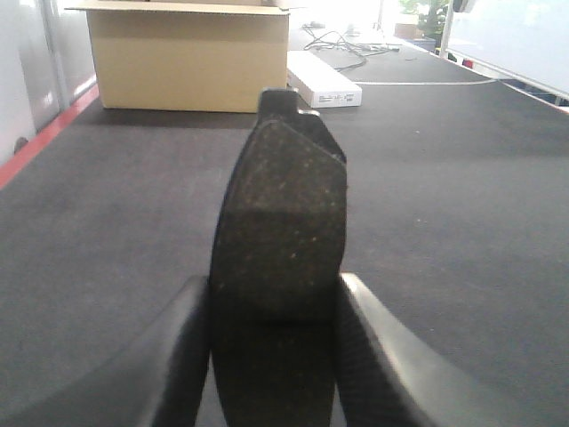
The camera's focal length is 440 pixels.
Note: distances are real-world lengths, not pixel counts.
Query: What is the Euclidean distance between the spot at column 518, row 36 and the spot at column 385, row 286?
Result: 51.3in
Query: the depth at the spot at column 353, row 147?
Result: 35.6in
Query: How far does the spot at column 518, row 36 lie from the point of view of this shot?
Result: 56.6in
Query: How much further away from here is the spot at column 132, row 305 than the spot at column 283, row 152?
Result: 14.0in
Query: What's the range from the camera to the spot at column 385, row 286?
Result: 19.9in
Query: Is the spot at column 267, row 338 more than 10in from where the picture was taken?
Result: no
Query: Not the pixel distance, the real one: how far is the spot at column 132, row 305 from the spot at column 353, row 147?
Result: 22.8in
